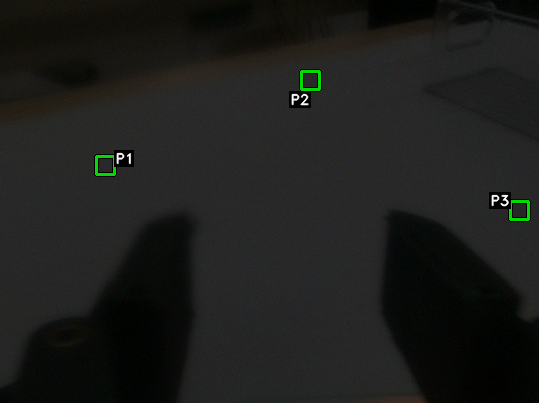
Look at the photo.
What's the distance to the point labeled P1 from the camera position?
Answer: 31.2 cm, roughly.
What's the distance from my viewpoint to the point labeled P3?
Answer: The camera is 27.4 cm from the point labeled P3.
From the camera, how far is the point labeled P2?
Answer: Maybe 43.4 cm.
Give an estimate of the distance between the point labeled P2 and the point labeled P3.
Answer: I get 22.0 cm.
